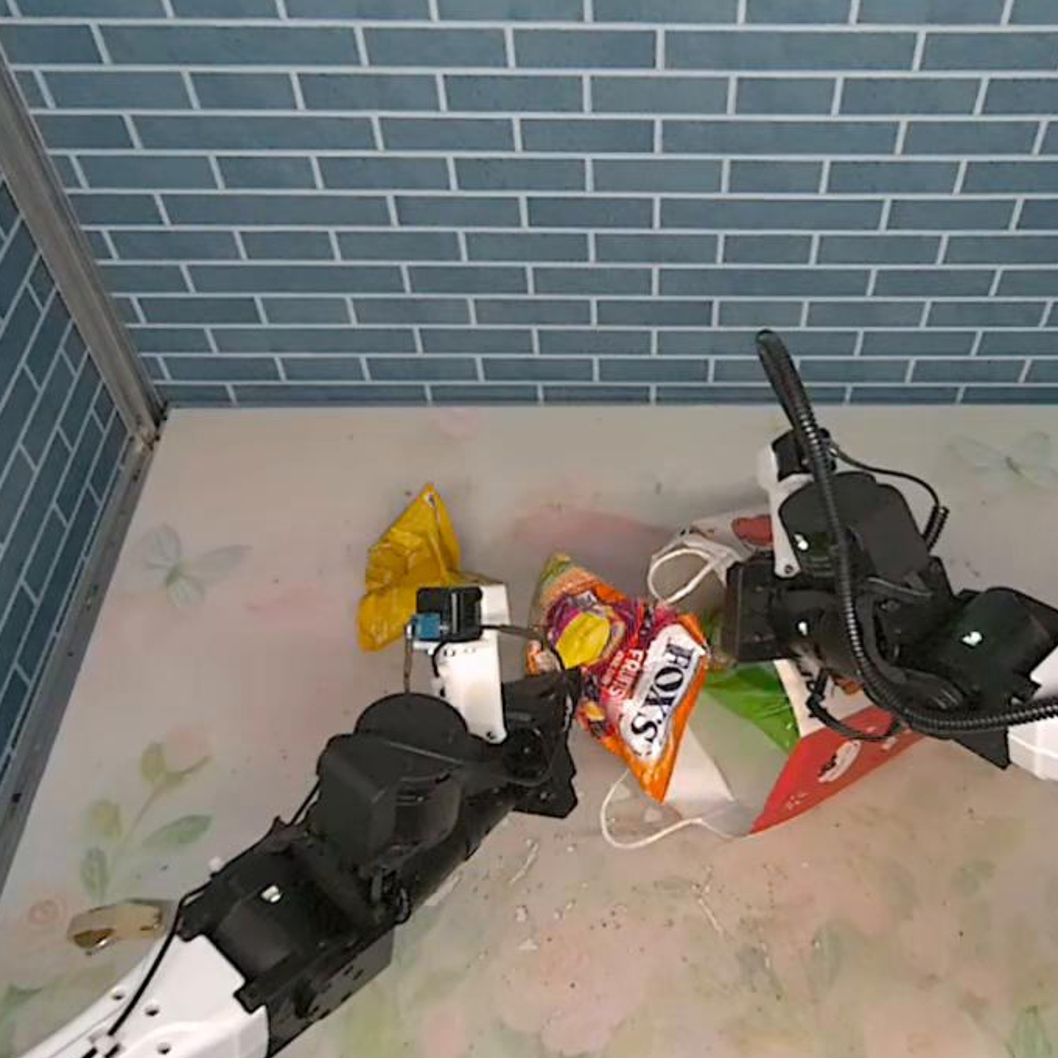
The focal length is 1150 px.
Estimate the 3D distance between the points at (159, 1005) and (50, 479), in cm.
73.6
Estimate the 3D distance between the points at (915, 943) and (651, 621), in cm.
33.5
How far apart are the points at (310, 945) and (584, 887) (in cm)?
38.7
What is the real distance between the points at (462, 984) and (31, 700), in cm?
52.0
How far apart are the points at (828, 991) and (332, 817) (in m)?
0.460
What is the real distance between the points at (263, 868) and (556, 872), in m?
0.378
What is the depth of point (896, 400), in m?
1.287
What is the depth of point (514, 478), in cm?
118.7
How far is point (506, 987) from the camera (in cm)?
85.8
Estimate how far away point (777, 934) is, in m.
0.883
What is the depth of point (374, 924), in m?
0.577
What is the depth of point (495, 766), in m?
0.660
